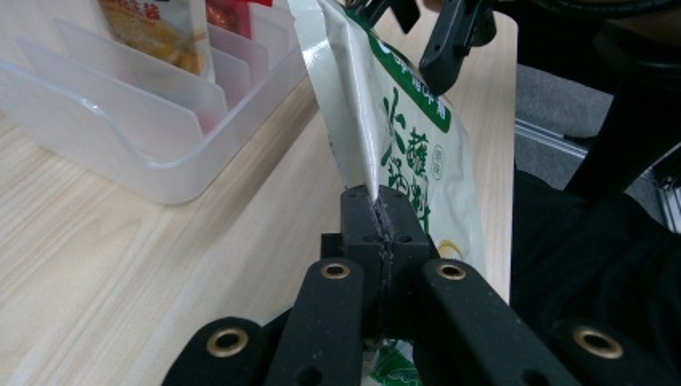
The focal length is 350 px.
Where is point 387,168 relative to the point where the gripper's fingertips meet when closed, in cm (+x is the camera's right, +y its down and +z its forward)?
(0.9, -1.7, 2.5)

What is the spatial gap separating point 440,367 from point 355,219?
0.039m

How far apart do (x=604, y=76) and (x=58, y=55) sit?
1562 millimetres

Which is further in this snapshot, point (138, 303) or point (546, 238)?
point (546, 238)

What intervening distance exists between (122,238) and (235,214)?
66mm

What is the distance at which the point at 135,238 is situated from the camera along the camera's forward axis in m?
0.208

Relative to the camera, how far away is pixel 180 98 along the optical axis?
22.3cm

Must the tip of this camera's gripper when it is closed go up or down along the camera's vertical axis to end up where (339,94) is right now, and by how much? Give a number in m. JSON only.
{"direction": "up", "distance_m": 0.040}

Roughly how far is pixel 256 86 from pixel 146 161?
0.087 metres

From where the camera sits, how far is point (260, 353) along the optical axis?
0.177ft

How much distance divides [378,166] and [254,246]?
131 millimetres

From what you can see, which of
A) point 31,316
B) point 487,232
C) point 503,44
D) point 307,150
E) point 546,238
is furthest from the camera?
point 503,44

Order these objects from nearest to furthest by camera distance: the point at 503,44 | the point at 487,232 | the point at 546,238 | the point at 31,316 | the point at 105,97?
the point at 31,316, the point at 105,97, the point at 487,232, the point at 546,238, the point at 503,44

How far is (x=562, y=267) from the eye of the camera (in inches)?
12.12

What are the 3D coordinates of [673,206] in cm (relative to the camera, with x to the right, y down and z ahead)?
(109.5, 4.4, 113.9)

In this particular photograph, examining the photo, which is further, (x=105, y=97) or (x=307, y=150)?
(x=307, y=150)

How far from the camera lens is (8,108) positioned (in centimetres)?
19.7

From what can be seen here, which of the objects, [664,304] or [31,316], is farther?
[664,304]

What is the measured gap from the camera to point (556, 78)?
153.5 centimetres

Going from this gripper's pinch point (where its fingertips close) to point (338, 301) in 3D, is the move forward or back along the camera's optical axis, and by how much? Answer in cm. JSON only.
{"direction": "back", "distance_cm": 5.1}

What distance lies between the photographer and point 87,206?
0.707 feet

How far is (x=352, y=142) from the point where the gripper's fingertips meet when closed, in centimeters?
2.7

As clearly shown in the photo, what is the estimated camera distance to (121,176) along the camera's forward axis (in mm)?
208

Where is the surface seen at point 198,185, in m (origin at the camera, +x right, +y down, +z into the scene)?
(-0.089, -0.005, 0.217)

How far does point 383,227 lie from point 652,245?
0.356 meters

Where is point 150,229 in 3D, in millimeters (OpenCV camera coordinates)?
(-117, 22, 213)

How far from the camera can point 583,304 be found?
0.282m
